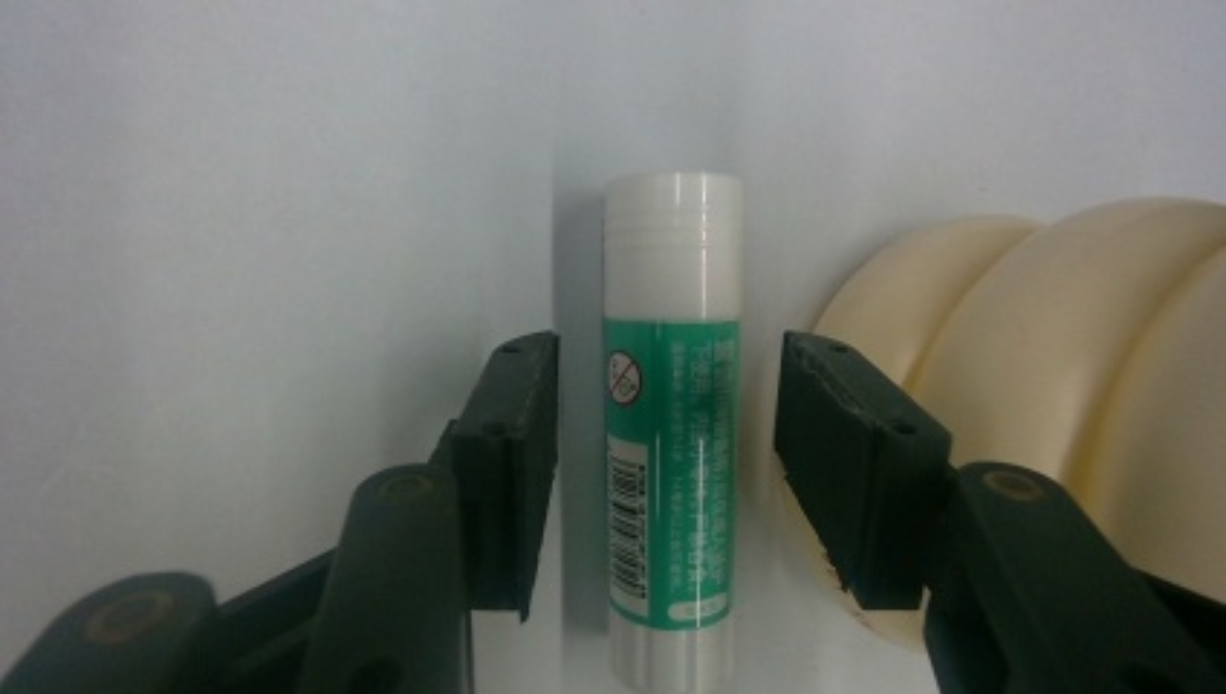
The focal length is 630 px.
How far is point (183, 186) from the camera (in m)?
0.10
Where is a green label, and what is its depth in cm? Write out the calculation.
Pixel: (669, 360)
Edges: (672, 325), (672, 628)
Span in pixels = 628 − 325 = 303 px
Real span ≈ 5.4 cm
Depth = focal length × real span / span in pixels = 630 × 5.4 / 303 = 11.2 cm
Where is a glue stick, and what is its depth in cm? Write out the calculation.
Pixel: (669, 209)
Edges: (608, 433), (735, 433)
Span in pixels = 735 − 608 = 127 px
Real span ≈ 2.3 cm
Depth = focal length × real span / span in pixels = 630 × 2.3 / 127 = 11.4 cm
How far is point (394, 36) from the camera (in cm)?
10.9
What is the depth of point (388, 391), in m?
0.12
